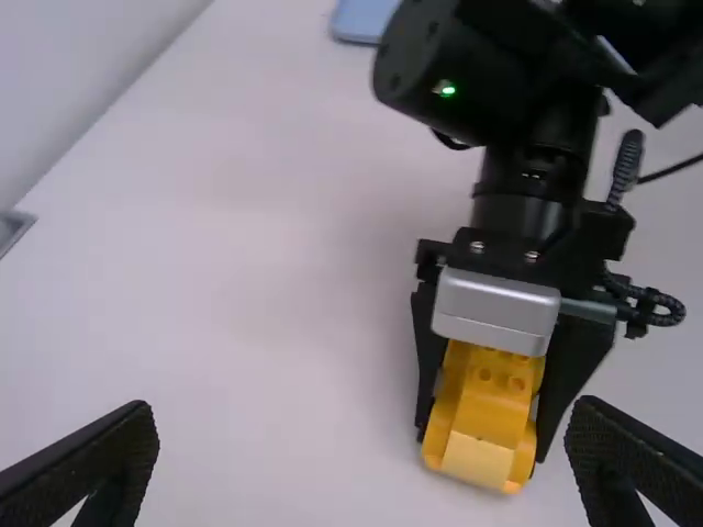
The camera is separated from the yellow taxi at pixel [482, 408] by 0.216 meters.
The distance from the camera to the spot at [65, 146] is 0.424 meters.
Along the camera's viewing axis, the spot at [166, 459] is 0.252 meters out.
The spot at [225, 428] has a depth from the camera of 0.260 meters.
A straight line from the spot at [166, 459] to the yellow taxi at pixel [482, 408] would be 0.185 meters long.
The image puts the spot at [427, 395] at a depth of 0.236 meters.
